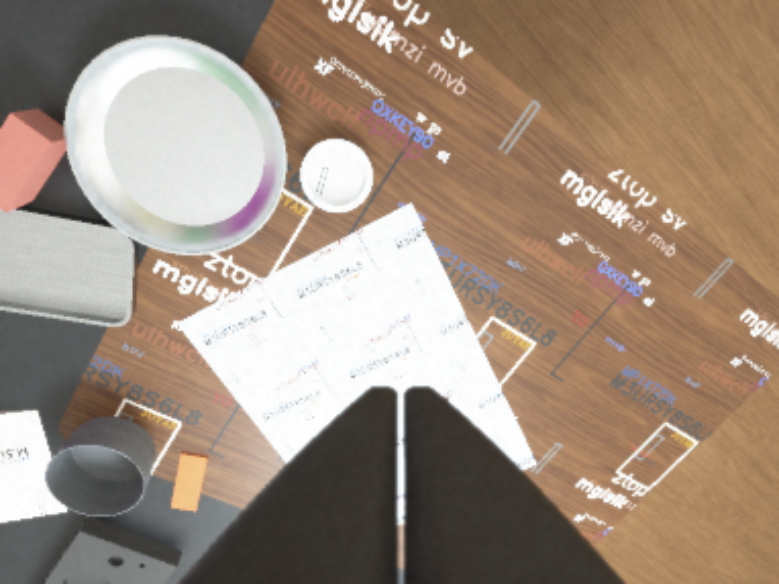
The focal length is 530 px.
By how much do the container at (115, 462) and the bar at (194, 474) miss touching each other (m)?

0.021 metres.

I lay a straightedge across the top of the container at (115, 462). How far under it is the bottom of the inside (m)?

0.038 metres.

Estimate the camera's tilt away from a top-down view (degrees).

24 deg.

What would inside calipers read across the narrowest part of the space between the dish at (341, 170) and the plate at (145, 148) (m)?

0.011 metres.

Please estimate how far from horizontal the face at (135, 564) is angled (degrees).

1 deg.

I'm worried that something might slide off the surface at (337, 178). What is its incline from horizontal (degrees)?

0 deg.

